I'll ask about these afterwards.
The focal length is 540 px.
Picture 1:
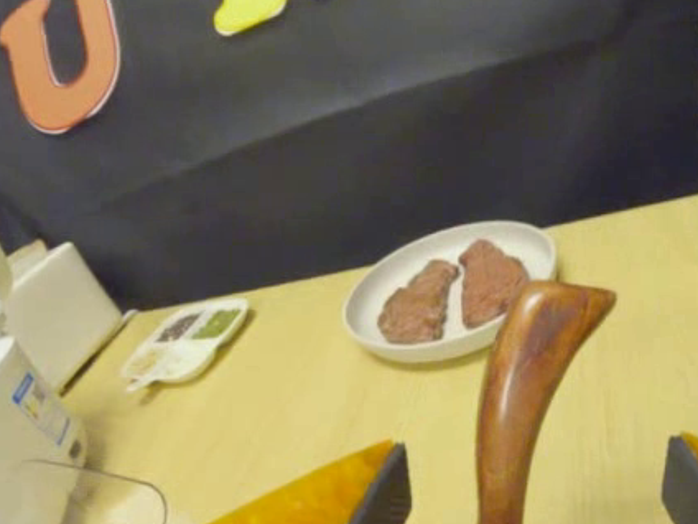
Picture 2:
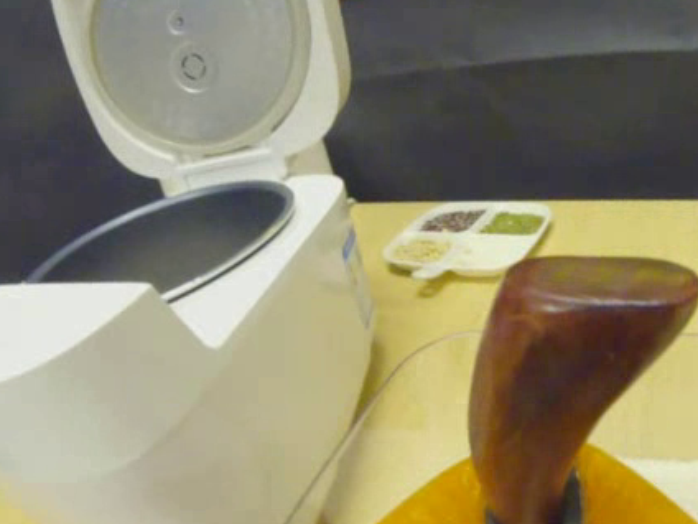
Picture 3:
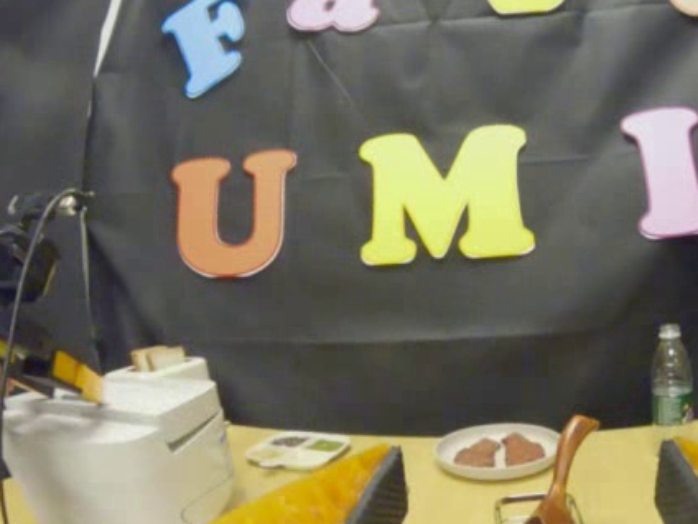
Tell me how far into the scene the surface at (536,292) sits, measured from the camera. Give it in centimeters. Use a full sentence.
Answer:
The surface at (536,292) lies at roughly 94.5 centimetres from the camera.
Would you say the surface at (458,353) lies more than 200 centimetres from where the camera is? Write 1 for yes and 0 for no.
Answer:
0
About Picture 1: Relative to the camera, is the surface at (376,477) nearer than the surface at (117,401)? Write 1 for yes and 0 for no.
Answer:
1
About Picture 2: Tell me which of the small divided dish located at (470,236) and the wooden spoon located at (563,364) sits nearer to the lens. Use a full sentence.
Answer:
Of the small divided dish located at (470,236) and the wooden spoon located at (563,364), nearest the camera position is the wooden spoon.
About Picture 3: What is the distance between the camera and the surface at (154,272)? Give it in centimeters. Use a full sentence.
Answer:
From where the picture was taken, the surface at (154,272) is about 117.5 centimetres away.
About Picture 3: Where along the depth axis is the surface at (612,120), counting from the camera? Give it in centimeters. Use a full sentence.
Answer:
Relative to the camera, the surface at (612,120) sits at a depth of 90.7 centimetres.
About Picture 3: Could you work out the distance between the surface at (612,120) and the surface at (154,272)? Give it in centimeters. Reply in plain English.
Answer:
Straight-line distance, the surface at (612,120) to the surface at (154,272): 105.3 centimetres.
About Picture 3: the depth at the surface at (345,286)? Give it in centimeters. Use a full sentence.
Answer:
The camera sees the surface at (345,286) at a depth of 107.4 centimetres.
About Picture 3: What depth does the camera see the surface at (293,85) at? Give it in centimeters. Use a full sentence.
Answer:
From the lens, the surface at (293,85) is about 113.1 centimetres away.
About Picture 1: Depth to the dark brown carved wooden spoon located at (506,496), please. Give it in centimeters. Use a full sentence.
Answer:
The dark brown carved wooden spoon located at (506,496) has a depth from the camera of 12.9 centimetres.
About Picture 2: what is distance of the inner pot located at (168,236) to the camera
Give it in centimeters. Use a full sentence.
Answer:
The inner pot located at (168,236) lies at roughly 37.4 centimetres from the camera.
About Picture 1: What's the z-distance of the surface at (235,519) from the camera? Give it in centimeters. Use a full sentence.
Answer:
From where the picture was taken, the surface at (235,519) is about 10.9 centimetres away.
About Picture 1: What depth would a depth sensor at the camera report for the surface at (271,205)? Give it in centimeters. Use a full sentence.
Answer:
Seen from the camera, the surface at (271,205) lies at a depth of 74.2 centimetres.
